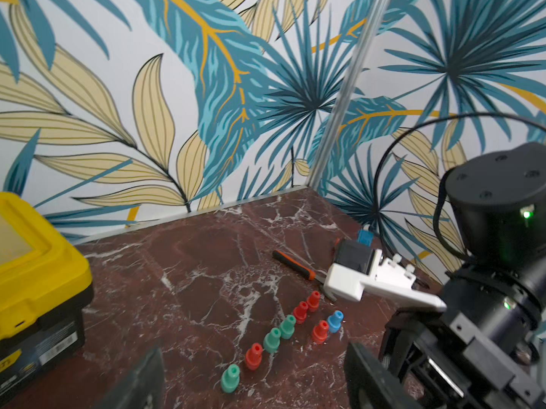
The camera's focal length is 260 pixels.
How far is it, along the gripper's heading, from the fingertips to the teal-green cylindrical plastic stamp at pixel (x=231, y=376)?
15.8 cm
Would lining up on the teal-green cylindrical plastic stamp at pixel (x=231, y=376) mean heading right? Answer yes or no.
no
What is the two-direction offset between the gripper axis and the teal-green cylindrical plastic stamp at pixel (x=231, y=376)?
left: 3.3 cm, then down: 27.0 cm
